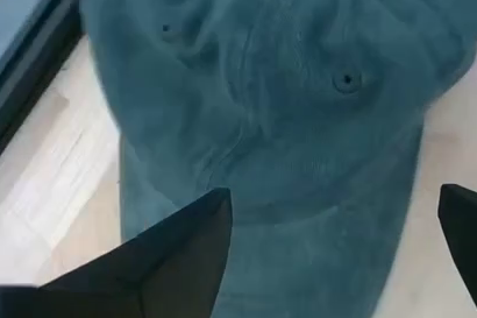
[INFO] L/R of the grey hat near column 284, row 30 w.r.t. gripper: left
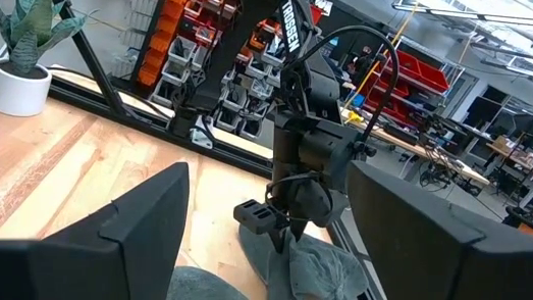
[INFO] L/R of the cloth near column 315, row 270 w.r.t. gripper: right
